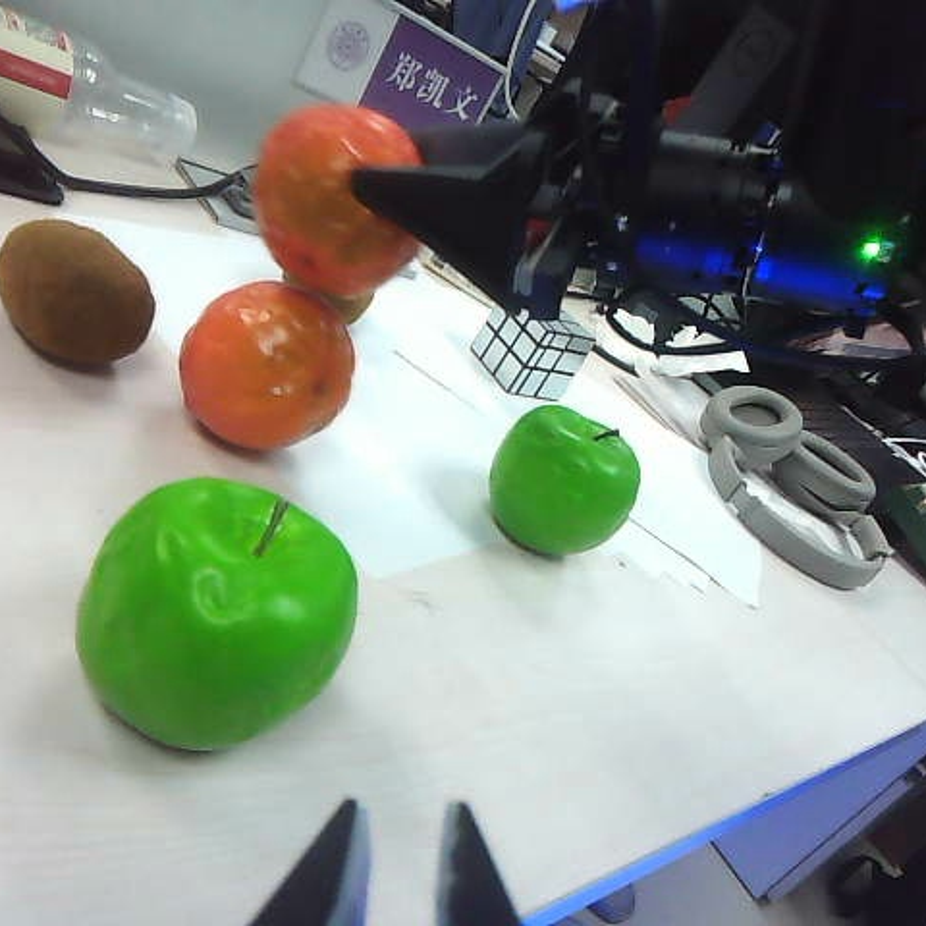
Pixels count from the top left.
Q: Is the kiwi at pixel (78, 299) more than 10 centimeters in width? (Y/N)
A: N
